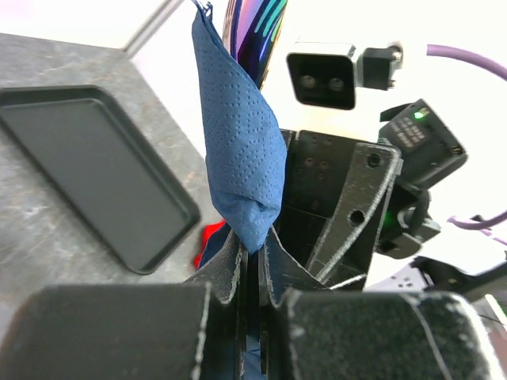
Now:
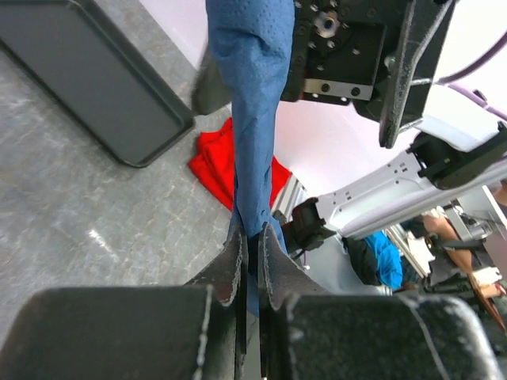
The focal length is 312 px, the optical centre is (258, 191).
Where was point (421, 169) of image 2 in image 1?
[427, 286]
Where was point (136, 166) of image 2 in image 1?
[142, 273]
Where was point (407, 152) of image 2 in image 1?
[411, 266]
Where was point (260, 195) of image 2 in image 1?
moved
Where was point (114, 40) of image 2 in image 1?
[130, 135]
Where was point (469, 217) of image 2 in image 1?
hidden
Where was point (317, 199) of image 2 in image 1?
hidden
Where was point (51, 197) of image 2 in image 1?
hidden
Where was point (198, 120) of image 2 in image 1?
[204, 212]
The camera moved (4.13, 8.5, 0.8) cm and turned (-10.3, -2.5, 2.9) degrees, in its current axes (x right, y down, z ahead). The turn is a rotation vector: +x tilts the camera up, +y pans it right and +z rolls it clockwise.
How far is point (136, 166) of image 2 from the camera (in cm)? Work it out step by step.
Match in image 1: (142, 273)
Lens distortion: small
With the camera's turn undone = (142, 273) rotated by (10.3, 2.5, -2.9) degrees = (163, 220)
Disparity in y = 220 - 166 = 54 px
Pixels from centre = 220 - 191 = 29 px
Depth = (focal length × move down - pixels from centre × move ahead) / disparity = (312 × 8.5 - 29 × 0.8) / 54 = (2652 - 23.2) / 54 = 2628.8 / 54 = 48.7 cm
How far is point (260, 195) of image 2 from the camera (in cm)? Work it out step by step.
Match in image 1: it moved, so can't triangulate
Estimated depth ≈ 11.9 cm
